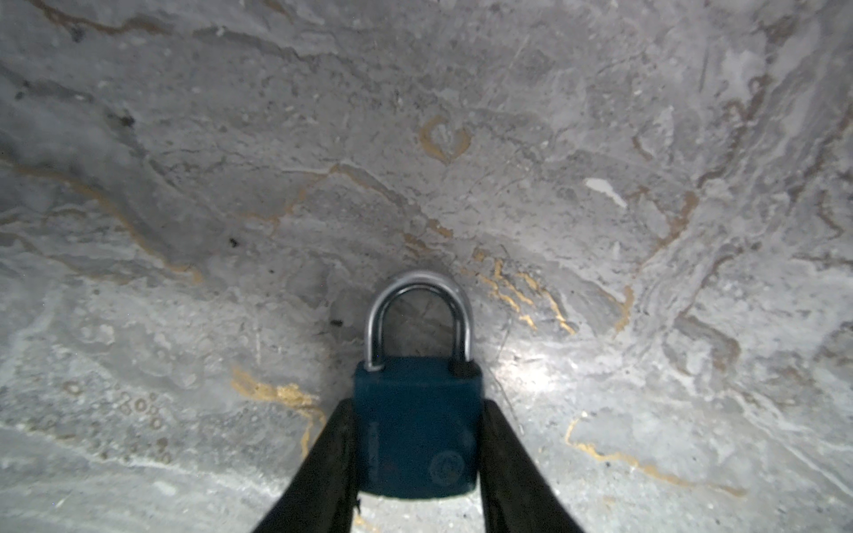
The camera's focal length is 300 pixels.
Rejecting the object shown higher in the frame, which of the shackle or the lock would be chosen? The lock.
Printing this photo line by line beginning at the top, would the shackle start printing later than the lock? No.
